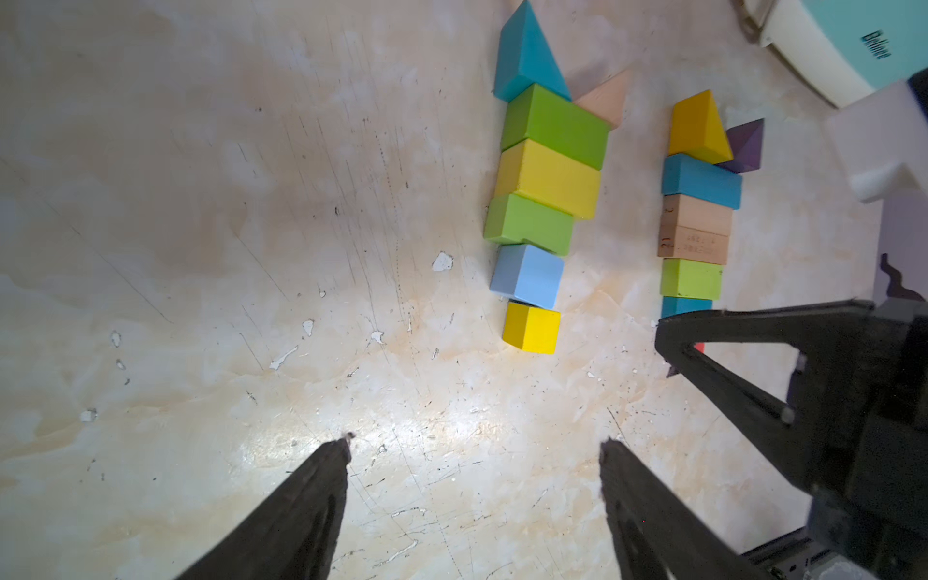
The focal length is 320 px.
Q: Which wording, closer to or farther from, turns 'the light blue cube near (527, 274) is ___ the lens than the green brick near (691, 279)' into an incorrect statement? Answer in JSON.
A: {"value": "farther from"}
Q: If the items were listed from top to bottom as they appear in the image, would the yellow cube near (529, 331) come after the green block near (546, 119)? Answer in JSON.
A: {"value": "yes"}
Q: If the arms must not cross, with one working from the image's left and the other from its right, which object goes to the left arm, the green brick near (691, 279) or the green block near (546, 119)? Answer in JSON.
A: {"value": "the green block"}
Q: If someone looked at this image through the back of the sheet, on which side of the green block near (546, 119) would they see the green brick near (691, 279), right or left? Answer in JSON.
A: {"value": "left"}
